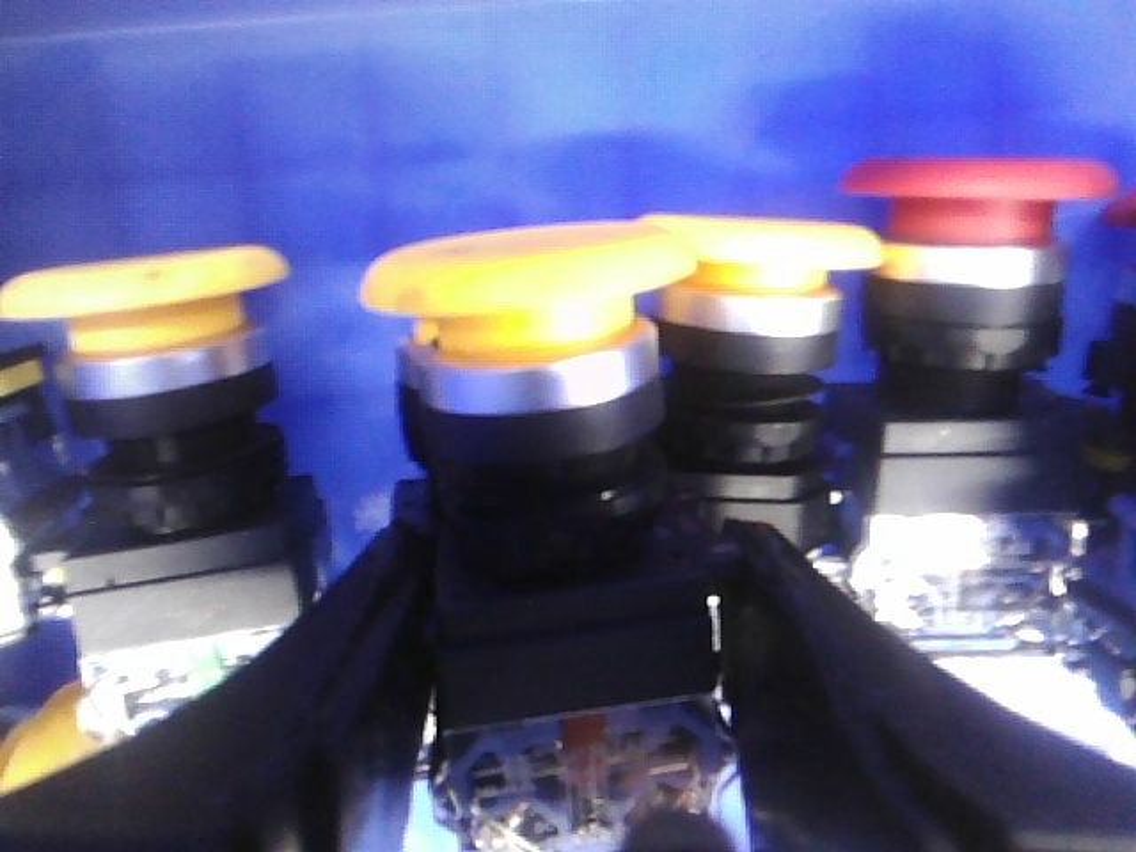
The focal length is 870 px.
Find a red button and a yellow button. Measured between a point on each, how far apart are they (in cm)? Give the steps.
Red button: at (952, 199), depth ≈ 12.8 cm
Yellow button: at (135, 306), depth ≈ 11.4 cm
Difference across the image ≈ 11.3 cm
Depth difference = 12.8 - 11.4 = 1.4 cm
Straight-line distance = √(difference across the image² + depth difference²) = √(11.3² + 1.4²) = 11.4 cm
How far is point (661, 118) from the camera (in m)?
0.146
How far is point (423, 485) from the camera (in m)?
0.126
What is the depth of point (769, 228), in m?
0.125
